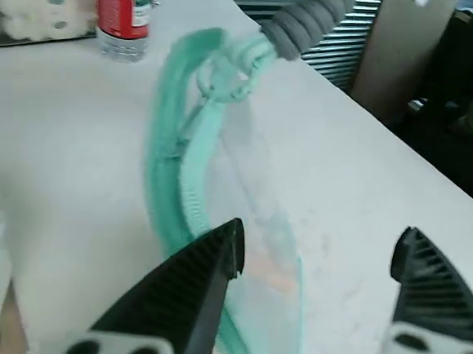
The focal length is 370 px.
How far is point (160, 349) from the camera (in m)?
0.074
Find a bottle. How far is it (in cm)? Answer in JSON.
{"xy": [122, 12], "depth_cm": 42.1}
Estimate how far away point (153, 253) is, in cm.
30.3
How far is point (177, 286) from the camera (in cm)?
9.7
